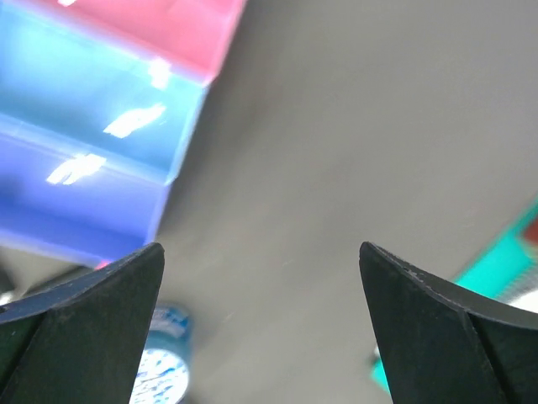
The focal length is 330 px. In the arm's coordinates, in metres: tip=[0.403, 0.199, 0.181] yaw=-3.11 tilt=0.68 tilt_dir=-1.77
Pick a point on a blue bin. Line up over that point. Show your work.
Blue bin: pixel (85, 92)
Spot straight below the gripper: (231, 188)
Gap right in the picture ≈ -0.119 m
Gap up in the picture ≈ 0.084 m
Picture right, in the arm's axes = (cos(yaw), sin(yaw)) = (cos(-3.11), sin(-3.11)) = (-1.000, -0.032)
Picture up, in the arm's axes = (-sin(yaw), cos(yaw)) = (0.032, -1.000)
Move = gap right × picture right + gap up × picture up = -0.119 × (-1.000, -0.032) + 0.084 × (0.032, -1.000) = (0.122, -0.080) m
Goal = tip + move = (0.403, 0.199) + (0.122, -0.080) = (0.525, 0.119) m
Distance to move = √(0.122² + (-0.080)²) = 0.146 m
Lined up before the move (within 0.02 m)? 0.146 ≥ 0.02, so no
